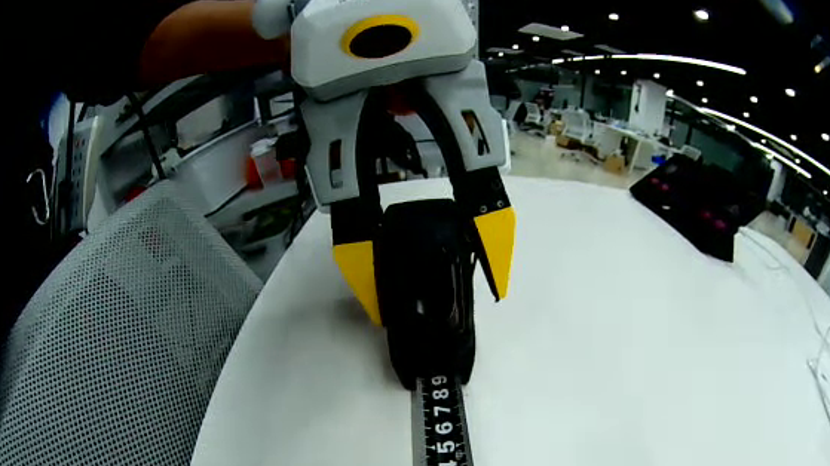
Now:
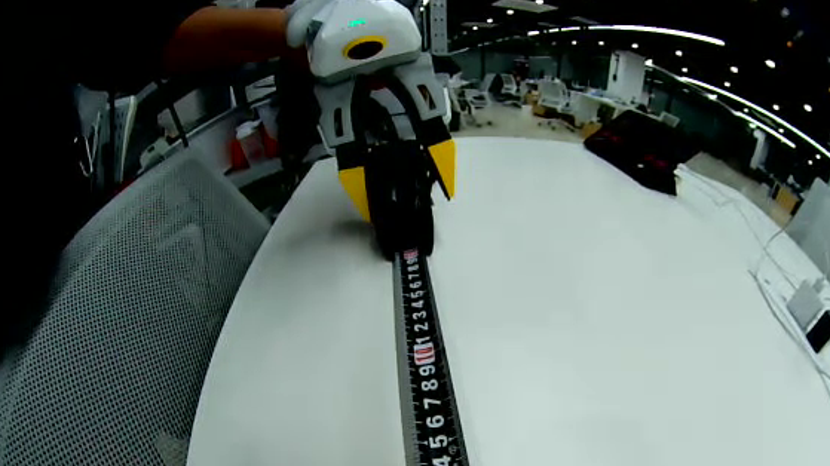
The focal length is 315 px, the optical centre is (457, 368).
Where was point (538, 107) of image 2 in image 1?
[561, 138]
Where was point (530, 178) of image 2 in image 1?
[584, 244]
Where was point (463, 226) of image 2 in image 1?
[509, 326]
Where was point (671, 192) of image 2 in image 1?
[729, 258]
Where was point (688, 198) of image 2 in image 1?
[742, 263]
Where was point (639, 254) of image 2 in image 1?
[714, 367]
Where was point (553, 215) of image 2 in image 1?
[618, 308]
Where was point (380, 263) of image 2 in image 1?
[396, 387]
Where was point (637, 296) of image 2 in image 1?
[716, 440]
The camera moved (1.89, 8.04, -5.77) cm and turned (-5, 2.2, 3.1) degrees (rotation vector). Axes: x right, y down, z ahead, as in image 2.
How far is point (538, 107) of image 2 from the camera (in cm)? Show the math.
In image 1: (561, 138)
Lens distortion: too large to triangulate
Depth by eye ≈ 304.2 cm
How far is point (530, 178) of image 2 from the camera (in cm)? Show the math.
In image 1: (584, 244)
Lens distortion: too large to triangulate
Depth by eye ≈ 33.7 cm
